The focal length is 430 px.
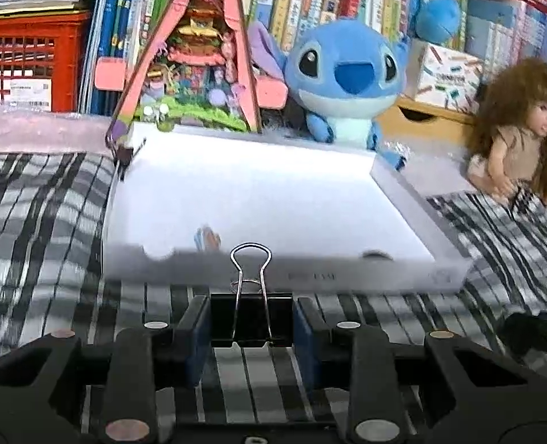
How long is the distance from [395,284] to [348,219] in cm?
11.2

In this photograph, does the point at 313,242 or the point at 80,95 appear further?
the point at 80,95

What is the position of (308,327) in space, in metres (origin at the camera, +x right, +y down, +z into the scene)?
(0.009, 0.028, 0.110)

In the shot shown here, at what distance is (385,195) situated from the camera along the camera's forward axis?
49.5 cm

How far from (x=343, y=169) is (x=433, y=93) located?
249 mm

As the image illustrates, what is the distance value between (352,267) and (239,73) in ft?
0.84

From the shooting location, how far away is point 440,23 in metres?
0.57

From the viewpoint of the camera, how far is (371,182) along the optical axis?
51.3 cm

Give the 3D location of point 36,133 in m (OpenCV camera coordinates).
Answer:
(-0.274, -0.101, 0.433)

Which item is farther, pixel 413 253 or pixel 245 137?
pixel 245 137

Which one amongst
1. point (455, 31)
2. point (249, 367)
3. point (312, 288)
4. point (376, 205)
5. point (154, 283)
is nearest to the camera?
point (249, 367)

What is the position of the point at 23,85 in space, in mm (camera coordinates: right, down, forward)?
(-328, -178, 471)

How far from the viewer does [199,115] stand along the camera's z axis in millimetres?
468

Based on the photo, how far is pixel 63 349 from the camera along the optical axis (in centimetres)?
8.2

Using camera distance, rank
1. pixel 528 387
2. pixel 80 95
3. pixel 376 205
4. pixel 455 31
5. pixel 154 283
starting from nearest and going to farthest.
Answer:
1. pixel 528 387
2. pixel 154 283
3. pixel 376 205
4. pixel 80 95
5. pixel 455 31

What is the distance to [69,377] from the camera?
0.08 metres

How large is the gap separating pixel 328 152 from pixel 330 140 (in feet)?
0.07

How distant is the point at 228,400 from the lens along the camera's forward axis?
0.23 m

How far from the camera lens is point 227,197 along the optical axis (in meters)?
0.41

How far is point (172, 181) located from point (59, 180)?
111mm

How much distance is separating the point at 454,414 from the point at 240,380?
0.634 ft

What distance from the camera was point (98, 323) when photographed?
24.2 centimetres

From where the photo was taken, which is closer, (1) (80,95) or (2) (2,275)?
(2) (2,275)
